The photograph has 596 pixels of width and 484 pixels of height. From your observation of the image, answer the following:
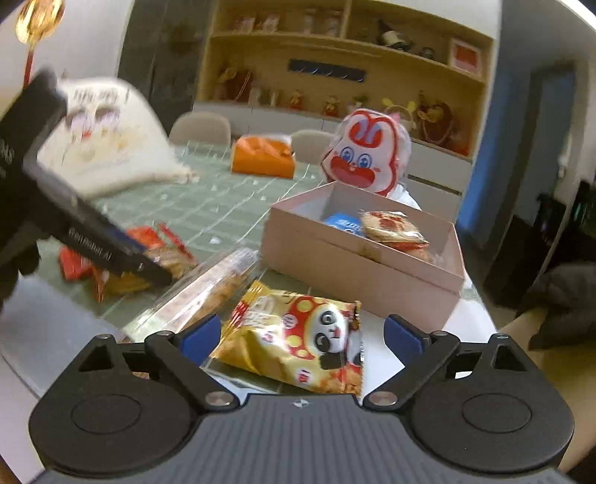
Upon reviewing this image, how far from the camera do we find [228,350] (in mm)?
169

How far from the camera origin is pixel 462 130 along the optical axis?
1.283 metres

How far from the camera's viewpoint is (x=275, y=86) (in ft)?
5.051

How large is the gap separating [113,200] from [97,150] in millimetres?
96

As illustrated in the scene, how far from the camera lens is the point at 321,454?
0.131 feet

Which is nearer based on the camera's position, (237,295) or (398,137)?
(237,295)

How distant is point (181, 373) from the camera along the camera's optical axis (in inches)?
2.51

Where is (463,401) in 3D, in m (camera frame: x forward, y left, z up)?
(0.050, -0.038, -0.035)

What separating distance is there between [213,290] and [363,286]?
0.131m

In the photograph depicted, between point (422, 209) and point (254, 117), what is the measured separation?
1.065 metres

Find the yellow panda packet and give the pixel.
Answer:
(298,334)

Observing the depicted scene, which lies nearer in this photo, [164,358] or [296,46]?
[164,358]

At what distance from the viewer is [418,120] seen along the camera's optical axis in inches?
55.48

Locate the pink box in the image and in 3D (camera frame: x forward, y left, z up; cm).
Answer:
[357,267], at (24.5, -5.1, -1.5)

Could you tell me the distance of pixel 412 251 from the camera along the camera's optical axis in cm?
30.8

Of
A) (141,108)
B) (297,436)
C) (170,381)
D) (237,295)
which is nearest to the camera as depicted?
(297,436)

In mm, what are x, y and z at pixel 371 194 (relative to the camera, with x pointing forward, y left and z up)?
(405, -106, 86)

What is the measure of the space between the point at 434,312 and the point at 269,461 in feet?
0.741

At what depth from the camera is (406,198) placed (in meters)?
0.654
